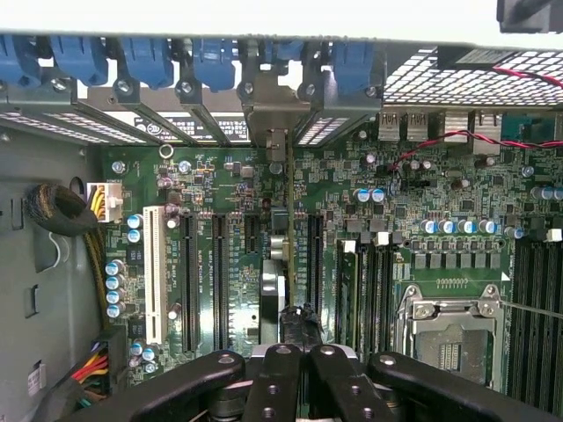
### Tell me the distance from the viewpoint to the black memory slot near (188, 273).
Along the camera's viewing axis, the black memory slot near (188, 273) is 22.5 centimeters out.

